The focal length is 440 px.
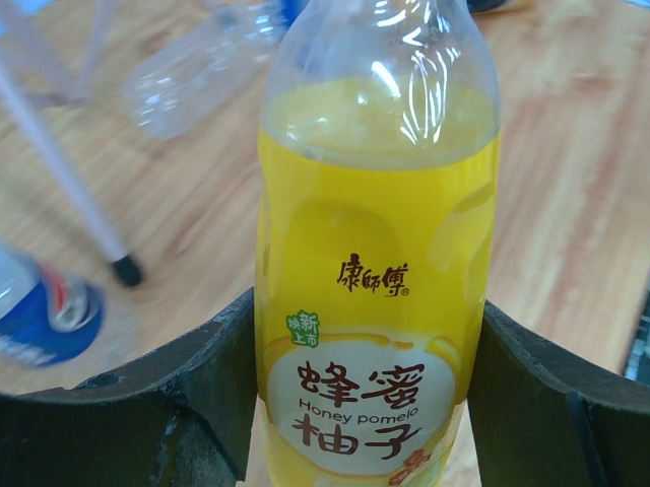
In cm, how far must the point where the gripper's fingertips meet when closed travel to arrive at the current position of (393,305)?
6.0

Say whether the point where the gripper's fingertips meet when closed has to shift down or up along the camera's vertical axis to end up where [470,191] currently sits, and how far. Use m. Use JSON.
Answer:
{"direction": "up", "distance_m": 0.029}

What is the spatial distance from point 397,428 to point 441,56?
0.268 feet

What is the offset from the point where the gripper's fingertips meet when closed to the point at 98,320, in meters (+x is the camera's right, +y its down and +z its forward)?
(-0.155, 0.029, 0.139)

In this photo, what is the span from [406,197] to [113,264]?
0.327m

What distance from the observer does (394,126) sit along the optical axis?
0.079m

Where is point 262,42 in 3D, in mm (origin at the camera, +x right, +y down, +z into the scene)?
(-63, -206, 458)

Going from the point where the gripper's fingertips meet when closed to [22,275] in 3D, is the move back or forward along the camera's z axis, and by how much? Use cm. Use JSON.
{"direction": "forward", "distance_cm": 7.8}

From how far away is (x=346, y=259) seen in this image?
0.285 ft

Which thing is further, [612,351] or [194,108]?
[194,108]

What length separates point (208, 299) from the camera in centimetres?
36.4

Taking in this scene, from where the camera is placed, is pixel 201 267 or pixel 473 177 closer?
pixel 473 177

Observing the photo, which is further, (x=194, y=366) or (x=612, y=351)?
(x=612, y=351)

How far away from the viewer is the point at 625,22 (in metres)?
0.488

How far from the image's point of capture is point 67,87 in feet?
1.358

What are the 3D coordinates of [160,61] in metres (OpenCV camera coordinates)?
(-0.144, -0.162, 0.406)

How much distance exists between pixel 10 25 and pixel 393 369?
1.357 ft

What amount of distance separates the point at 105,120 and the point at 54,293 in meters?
0.272

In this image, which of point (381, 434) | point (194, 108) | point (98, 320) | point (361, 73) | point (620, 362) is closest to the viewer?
point (361, 73)

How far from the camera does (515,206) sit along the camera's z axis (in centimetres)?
38.4

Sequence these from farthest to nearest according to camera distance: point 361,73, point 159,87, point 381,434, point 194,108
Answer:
point 194,108 → point 159,87 → point 381,434 → point 361,73

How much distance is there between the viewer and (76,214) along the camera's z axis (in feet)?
1.347

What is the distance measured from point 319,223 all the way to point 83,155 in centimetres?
42.8

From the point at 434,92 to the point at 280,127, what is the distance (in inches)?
1.17

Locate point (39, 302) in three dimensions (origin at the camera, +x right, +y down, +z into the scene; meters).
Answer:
(-0.143, 0.030, 0.235)

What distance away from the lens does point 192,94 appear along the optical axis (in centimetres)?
41.2

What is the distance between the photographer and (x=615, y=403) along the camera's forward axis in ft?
0.188
